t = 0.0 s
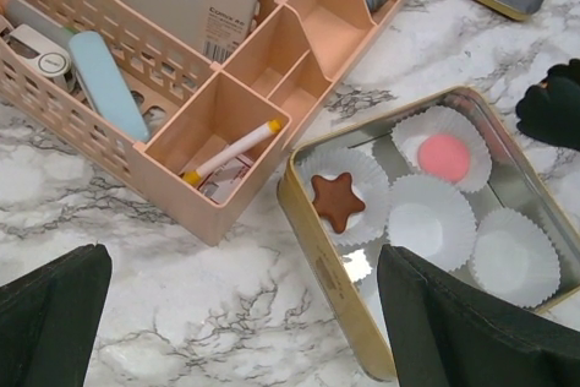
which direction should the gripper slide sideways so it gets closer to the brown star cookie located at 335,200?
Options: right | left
right

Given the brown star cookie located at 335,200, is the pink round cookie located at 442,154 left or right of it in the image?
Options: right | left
right

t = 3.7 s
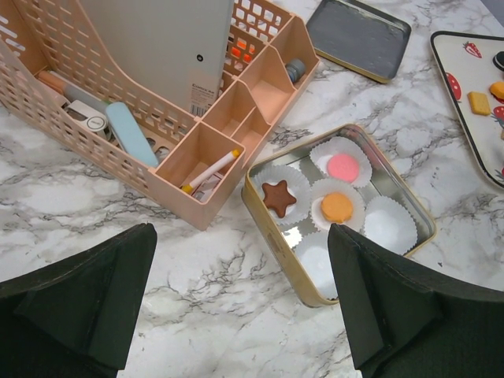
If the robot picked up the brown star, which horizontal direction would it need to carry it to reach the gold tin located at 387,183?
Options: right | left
right

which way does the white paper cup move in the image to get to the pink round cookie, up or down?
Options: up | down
up

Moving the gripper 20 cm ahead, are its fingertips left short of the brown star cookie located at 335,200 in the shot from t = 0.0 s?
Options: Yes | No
No

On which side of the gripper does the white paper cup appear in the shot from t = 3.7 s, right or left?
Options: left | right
right

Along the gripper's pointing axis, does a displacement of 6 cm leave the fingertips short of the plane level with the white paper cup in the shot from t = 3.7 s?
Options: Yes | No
Yes

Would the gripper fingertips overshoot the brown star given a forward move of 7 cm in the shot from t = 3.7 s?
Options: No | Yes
No

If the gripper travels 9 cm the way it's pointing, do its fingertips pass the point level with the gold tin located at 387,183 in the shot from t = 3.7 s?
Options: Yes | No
No

